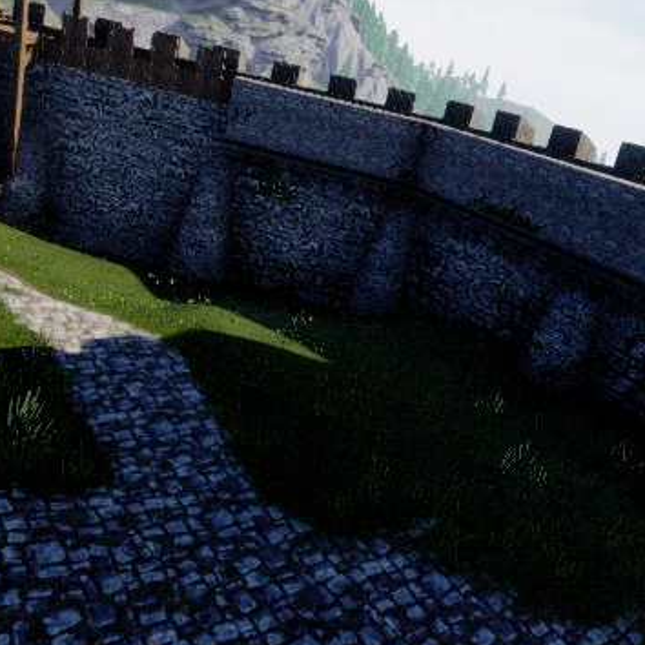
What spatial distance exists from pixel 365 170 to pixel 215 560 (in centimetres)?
1701

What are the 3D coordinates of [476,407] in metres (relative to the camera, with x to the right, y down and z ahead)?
(4.37, 2.21, 16.79)

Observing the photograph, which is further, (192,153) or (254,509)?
(192,153)

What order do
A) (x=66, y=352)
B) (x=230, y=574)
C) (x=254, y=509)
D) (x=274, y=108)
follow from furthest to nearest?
(x=274, y=108) → (x=66, y=352) → (x=254, y=509) → (x=230, y=574)

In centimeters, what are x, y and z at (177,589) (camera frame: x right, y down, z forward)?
(-208, 377, 951)

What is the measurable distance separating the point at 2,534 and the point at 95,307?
32.4ft

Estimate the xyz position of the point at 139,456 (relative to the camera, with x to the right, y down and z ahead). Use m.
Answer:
(-3.50, 2.43, 12.12)

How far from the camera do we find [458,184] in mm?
21342

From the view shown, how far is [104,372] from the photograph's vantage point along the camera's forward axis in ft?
47.2

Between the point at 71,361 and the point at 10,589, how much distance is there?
673cm

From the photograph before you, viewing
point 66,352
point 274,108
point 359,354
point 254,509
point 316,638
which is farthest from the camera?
point 274,108

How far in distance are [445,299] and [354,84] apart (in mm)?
11269

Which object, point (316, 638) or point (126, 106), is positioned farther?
point (126, 106)

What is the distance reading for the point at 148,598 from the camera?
9225mm

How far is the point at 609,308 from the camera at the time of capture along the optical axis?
17.9 meters

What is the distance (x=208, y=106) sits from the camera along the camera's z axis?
2401 centimetres

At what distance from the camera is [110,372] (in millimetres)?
14427

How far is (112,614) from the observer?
8.83 meters

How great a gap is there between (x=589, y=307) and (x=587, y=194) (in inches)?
140

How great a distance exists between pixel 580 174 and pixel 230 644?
15.5 metres

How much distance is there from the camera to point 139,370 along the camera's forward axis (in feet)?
48.4

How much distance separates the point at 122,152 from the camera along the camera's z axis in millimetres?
25475

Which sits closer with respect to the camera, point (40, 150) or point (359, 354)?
point (359, 354)
